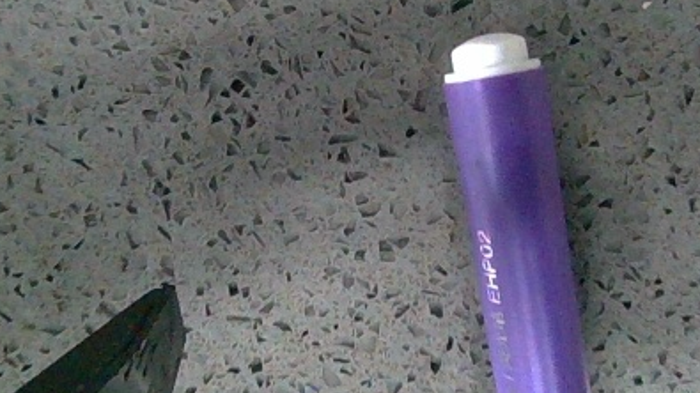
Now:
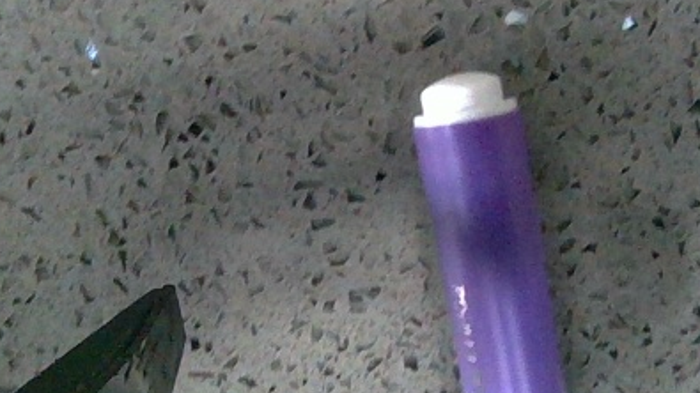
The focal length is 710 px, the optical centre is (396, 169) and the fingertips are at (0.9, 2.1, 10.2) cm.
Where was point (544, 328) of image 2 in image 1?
[563, 278]
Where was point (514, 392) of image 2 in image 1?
[536, 340]
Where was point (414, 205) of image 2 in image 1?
[442, 159]
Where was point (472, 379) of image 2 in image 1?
[495, 327]
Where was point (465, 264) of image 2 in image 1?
[491, 216]
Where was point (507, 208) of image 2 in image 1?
[532, 161]
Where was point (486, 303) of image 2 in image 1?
[512, 251]
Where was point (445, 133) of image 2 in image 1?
[475, 87]
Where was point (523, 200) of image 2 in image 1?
[546, 155]
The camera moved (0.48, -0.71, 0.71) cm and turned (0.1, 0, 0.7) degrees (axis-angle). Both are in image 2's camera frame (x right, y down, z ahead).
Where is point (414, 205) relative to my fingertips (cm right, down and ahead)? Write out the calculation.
In image 1: (442, 159)
Lens distortion: small
Without the rotation = (442, 159) rotated by (-0.1, 0, -0.7) degrees = (442, 160)
Shift in y = 160 - 205 = -45 px
Pixels from centre = 160 - 169 = -9 px
Depth = (focal length × move down - pixels from centre × move ahead) / shift = (710 × (-0.71) - (-9) × 0.71) / (-45) = (-504.1 - (-6.39)) / (-45) = -497.71 / (-45) = 11.1 cm
Right of the camera = (x - centre x) × depth / focal length = (414 - 396) × 11.1 / 710 = 0.3 cm
Down from the camera = (y - centre y) × depth / focal length = (205 - 169) × 11.1 / 710 = 0.6 cm
Offset = (right, down, depth) - fingertips = (0.3, 0.6, 11.1) - (0.9, 2.1, 10.2) = (-0.6, -1.5, 0.9) cm
If I closed now, would that point be between the fingertips? no
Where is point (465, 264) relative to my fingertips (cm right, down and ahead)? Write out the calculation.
In image 1: (491, 216)
Lens distortion: small
Without the rotation = (491, 216) rotated by (-0.1, 0, -0.7) degrees = (492, 216)
Shift in y = 216 - 264 = -48 px
Pixels from centre = 216 - 169 = 47 px
Depth = (focal length × move down - pixels from centre × move ahead) / shift = (710 × (-0.71) - 47 × 0.71) / (-48) = (-504.1 - 33.37) / (-48) = -537.47 / (-48) = 11.2 cm
Right of the camera = (x - centre x) × depth / focal length = (465 - 396) × 11.2 / 710 = 1.1 cm
Down from the camera = (y - centre y) × depth / focal length = (264 - 169) × 11.2 / 710 = 1.5 cm
Offset = (right, down, depth) - fingertips = (1.1, 1.5, 11.2) - (0.9, 2.1, 10.2) = (0.2, -0.6, 1.0) cm
If I closed now, would that point be between the fingertips? maybe
